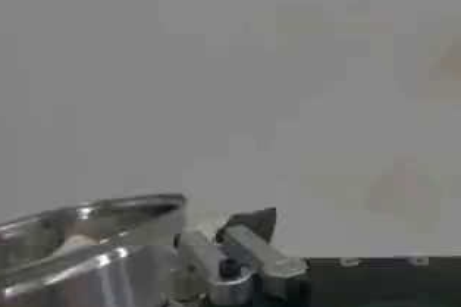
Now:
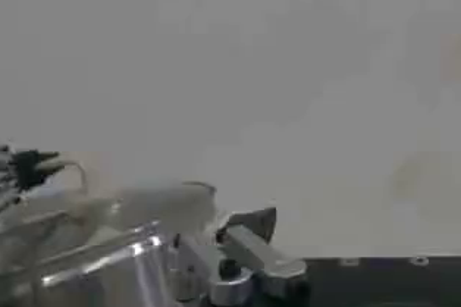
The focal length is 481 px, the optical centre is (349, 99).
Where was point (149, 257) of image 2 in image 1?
[115, 268]
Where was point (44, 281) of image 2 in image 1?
[6, 292]
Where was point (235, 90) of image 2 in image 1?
[216, 99]
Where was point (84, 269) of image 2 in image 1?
[47, 280]
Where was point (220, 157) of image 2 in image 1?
[200, 166]
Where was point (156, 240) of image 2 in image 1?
[122, 251]
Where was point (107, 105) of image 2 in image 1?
[87, 111]
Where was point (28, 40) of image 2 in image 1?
[9, 44]
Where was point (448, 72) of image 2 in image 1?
[429, 87]
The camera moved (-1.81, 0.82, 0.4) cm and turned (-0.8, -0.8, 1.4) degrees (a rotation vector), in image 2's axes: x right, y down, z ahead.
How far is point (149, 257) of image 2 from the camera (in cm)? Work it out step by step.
In image 1: (115, 268)
Lens distortion: small
With the camera's turn undone = (115, 268) rotated by (0.8, 0.8, -1.4) degrees = (128, 265)
Parallax in x = 128 - 149 = -21 px
Pixels from centre = 128 - 349 = -221 px
Depth = (focal length * move right - pixels from centre * move ahead) / parallax = (481 * (-1.81) - (-221) * 0.4) / (-21) = (-870.61 - (-88.4)) / (-21) = -782.21 / (-21) = 37.2 cm
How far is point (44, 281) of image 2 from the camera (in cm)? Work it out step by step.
In image 1: (6, 292)
Lens distortion: too large to triangulate
Depth ~ 32.0 cm
